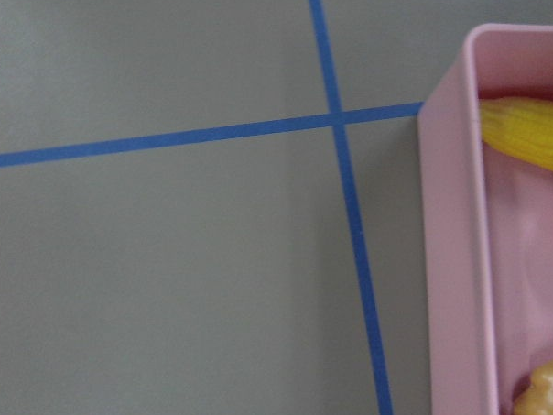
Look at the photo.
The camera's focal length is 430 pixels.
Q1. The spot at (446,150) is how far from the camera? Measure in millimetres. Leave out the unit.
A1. 265

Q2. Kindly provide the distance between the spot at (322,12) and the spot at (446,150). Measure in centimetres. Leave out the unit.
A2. 15.4

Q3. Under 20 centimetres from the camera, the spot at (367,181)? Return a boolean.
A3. False

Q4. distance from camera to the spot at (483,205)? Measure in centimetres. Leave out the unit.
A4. 21.8

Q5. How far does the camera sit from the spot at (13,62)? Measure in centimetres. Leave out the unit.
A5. 32.5

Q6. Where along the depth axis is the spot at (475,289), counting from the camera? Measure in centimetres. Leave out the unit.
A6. 22.4

